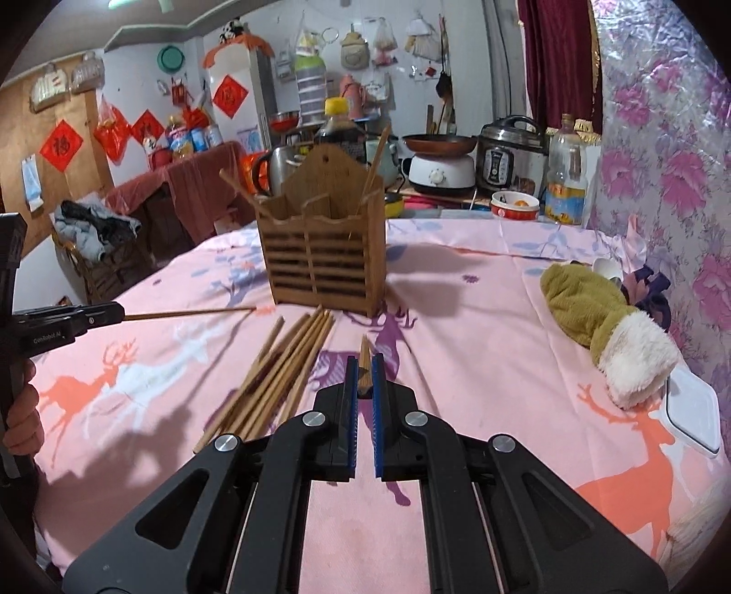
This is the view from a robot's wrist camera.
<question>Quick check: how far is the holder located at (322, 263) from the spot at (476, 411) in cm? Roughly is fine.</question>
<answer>That's roughly 23 centimetres.</answer>
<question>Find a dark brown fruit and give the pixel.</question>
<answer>There isn't a dark brown fruit in this view.</answer>
